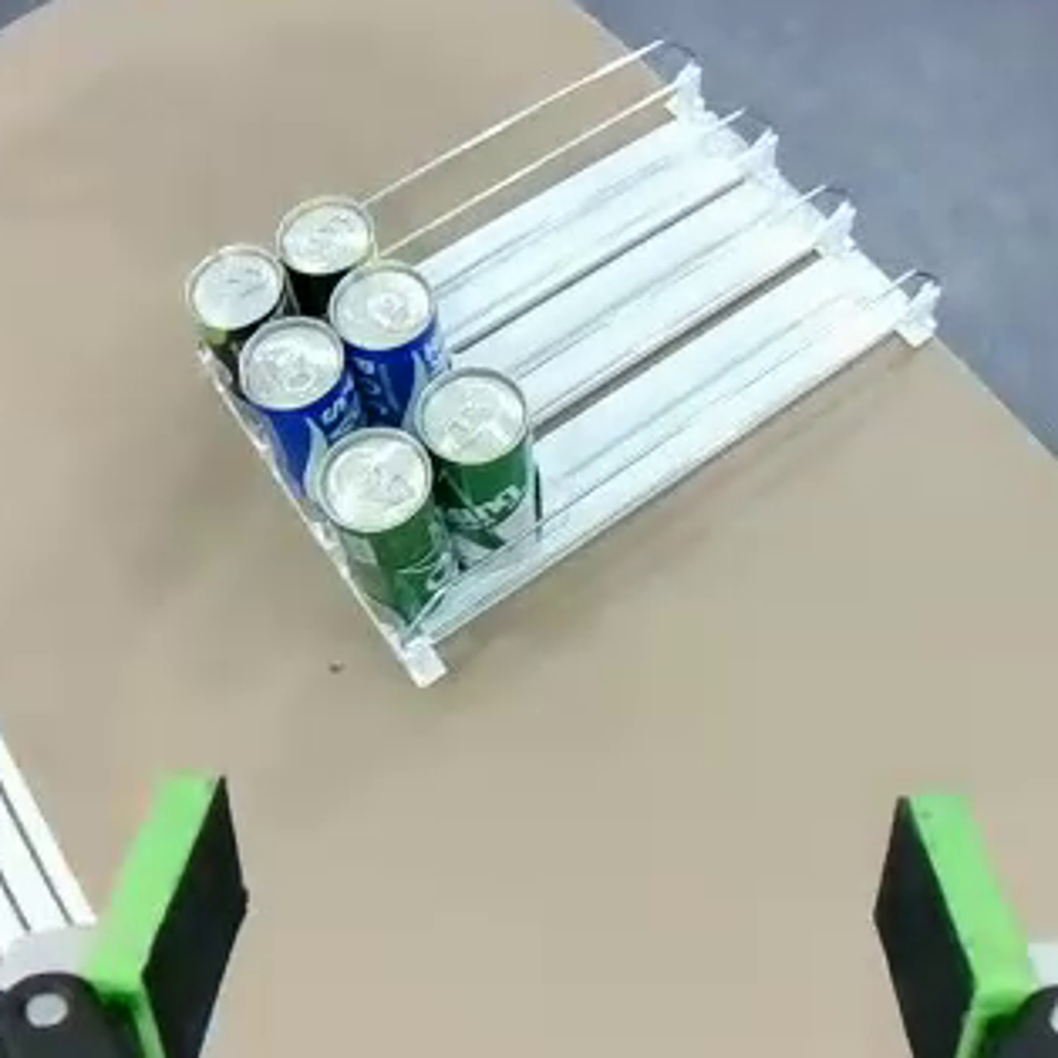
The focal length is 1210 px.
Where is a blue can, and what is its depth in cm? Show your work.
Position in the image: (291, 375)
Edge pixels: (264, 420), (348, 376)
Span in the image = sqrt((348 - 264)**2 + (420 - 376)**2) = 95 px
Actual span ~ 4.6 cm
Distance = focal length * actual span / span in the image = 1210 * 4.6 / 95 = 58.6 cm
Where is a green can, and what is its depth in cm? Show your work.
Position in the image: (470, 412)
Edge pixels: (437, 475), (530, 445)
Span in the image = sqrt((530 - 437)**2 + (475 - 445)**2) = 98 px
Actual span ~ 4.5 cm
Distance = focal length * actual span / span in the image = 1210 * 4.5 / 98 = 55.6 cm
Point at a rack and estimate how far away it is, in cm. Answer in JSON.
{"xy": [665, 294], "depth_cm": 73.7}
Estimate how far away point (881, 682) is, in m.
0.628
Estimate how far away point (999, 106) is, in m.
1.955
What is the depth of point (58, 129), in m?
0.836
